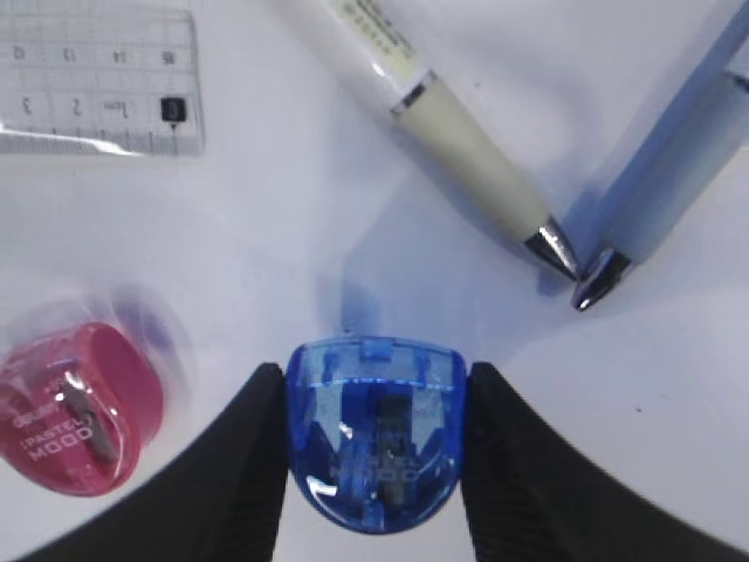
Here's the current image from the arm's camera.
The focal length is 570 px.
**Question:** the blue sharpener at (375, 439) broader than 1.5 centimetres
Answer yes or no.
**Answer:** yes

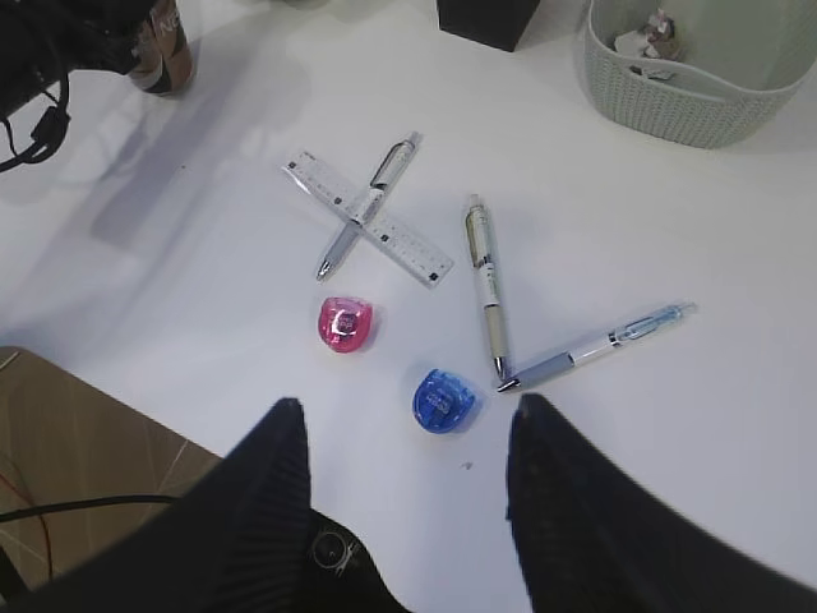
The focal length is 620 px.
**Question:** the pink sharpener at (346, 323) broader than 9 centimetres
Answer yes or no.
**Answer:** no

